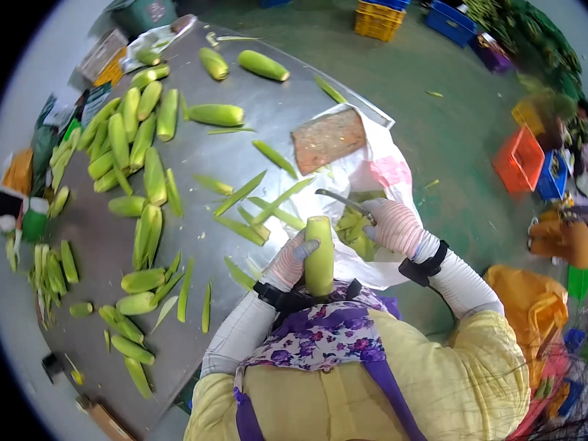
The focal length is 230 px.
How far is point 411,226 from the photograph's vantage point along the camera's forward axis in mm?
366

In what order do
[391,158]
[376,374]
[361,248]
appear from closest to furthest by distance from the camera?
[376,374] < [391,158] < [361,248]

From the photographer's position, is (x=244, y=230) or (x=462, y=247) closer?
(x=244, y=230)

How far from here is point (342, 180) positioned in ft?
1.99

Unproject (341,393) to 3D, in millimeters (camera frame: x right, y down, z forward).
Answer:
(46, 187, 186)

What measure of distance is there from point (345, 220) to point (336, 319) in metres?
0.48

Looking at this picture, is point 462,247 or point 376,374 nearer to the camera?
point 376,374

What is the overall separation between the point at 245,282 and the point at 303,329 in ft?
1.09

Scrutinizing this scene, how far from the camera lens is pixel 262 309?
0.40m

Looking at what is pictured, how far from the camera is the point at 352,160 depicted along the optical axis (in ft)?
1.99

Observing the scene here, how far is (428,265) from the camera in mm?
344

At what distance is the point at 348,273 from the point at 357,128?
0.43 m

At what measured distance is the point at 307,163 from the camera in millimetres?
571

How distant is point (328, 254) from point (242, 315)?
0.672ft

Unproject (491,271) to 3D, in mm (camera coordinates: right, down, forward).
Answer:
(1424, 375, 1134)

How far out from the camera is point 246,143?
25.04 inches

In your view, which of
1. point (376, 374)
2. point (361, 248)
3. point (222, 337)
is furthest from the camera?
point (361, 248)

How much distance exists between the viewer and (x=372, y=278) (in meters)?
0.67

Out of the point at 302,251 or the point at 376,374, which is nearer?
the point at 376,374

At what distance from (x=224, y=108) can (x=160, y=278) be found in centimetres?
54.3

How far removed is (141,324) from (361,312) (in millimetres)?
724

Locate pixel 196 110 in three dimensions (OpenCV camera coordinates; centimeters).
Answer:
(-33.4, -36.2, 63.4)

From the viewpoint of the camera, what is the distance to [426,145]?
1399mm
